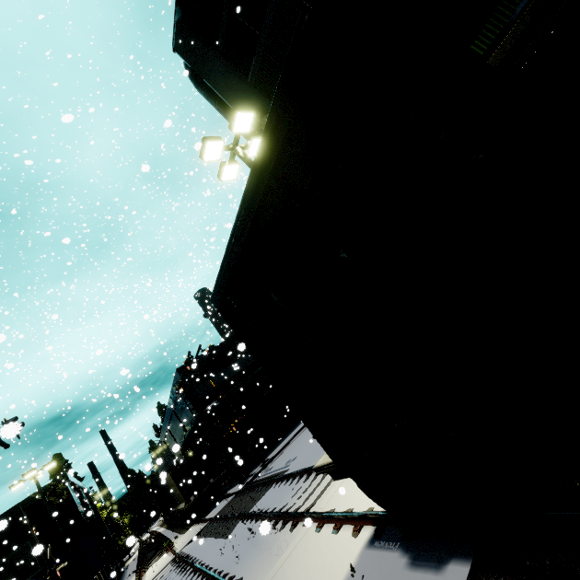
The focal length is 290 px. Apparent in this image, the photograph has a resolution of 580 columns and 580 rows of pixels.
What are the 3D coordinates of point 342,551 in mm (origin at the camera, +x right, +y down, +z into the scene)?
(946, 4754, 5412)

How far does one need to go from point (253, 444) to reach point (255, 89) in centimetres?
2312

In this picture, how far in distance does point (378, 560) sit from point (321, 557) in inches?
70.3

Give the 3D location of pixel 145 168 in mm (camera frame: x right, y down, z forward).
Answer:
(-2770, -2335, 5602)

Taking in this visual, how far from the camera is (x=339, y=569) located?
197 inches

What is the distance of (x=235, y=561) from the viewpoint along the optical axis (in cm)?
947

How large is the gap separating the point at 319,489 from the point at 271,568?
2.54 meters

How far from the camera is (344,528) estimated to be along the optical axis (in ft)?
19.6

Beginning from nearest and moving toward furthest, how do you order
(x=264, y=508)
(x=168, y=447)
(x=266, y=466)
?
1. (x=264, y=508)
2. (x=266, y=466)
3. (x=168, y=447)

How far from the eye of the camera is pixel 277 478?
14516 mm

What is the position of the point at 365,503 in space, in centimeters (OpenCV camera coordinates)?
(158, 449, 626)

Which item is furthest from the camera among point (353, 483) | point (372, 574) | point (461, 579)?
point (353, 483)

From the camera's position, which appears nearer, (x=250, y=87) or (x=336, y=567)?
(x=336, y=567)

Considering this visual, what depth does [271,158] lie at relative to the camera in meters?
3.16

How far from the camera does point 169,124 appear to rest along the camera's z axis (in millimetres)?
4336

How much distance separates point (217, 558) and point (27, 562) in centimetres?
2657

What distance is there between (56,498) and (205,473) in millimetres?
16160

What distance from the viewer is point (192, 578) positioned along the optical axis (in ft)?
37.1

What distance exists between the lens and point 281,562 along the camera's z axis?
22.0 feet

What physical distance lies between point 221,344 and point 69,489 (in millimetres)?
19098

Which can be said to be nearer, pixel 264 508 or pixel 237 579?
pixel 237 579

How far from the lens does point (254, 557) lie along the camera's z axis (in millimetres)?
8684
